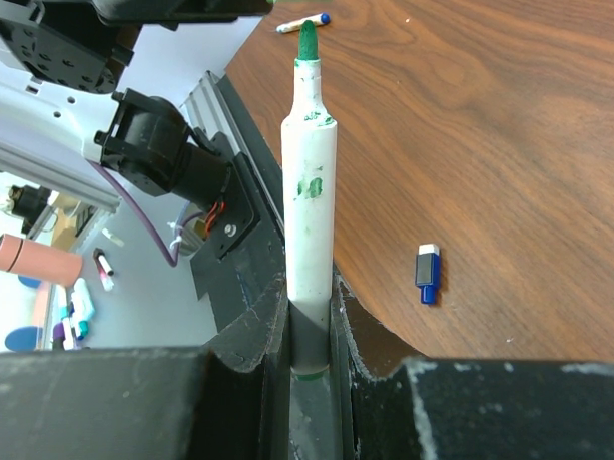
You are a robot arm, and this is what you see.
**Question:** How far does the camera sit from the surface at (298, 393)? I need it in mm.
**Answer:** 303 millimetres

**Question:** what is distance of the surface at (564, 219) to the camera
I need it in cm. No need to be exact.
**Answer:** 22 centimetres

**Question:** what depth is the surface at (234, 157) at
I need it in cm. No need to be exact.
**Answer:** 50 centimetres

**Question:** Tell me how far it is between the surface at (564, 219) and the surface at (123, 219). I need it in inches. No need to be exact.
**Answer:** 26 inches

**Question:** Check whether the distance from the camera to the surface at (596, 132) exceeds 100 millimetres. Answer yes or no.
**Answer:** Yes

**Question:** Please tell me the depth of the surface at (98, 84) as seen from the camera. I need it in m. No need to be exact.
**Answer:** 0.26 metres

